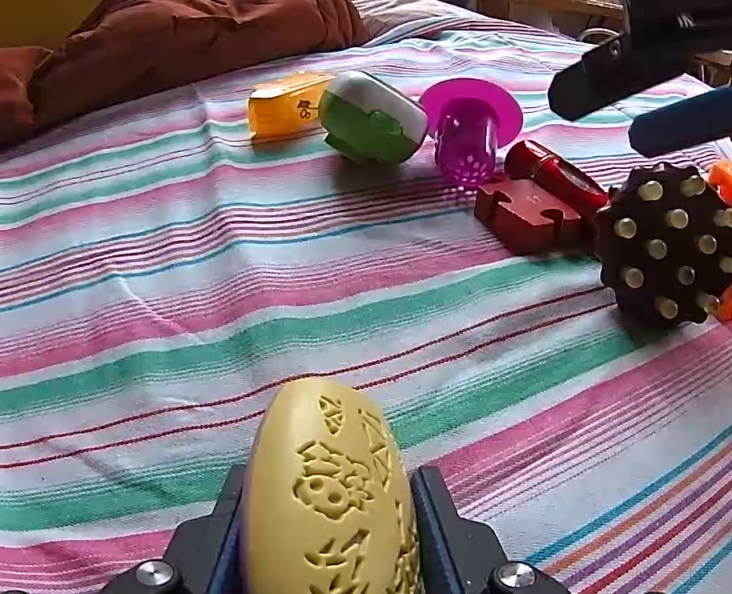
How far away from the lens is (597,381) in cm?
15.2

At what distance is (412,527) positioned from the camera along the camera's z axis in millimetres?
95

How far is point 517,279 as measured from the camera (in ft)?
0.621

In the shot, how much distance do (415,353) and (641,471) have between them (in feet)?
0.272

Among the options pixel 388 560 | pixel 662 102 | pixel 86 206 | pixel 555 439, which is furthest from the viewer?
pixel 662 102

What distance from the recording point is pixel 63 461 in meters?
0.120

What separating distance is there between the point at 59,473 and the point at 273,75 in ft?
1.111

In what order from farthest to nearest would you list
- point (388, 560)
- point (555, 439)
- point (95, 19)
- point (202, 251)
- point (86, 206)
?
point (95, 19) > point (86, 206) > point (202, 251) > point (555, 439) > point (388, 560)

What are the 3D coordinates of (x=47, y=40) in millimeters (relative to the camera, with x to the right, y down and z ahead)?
(-541, -474, 646)

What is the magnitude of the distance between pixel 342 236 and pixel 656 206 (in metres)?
0.127

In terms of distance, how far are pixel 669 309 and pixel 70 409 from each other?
0.211 m

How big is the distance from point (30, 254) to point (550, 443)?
231 millimetres

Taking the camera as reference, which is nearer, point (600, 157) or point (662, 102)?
point (600, 157)

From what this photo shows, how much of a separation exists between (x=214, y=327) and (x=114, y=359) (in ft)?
0.122

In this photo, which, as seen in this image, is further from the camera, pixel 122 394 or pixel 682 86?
pixel 682 86

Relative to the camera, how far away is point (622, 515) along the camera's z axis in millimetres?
115

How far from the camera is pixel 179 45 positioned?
1.092 feet

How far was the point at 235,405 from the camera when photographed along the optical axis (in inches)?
5.53

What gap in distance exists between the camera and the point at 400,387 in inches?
5.82

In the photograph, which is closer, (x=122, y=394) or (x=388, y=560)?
(x=388, y=560)

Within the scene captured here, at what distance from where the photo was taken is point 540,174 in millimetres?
223

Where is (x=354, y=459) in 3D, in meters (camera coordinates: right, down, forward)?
(-0.002, 0.033, 0.095)

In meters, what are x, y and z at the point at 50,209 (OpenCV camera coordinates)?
(-0.168, -0.052, 0.223)
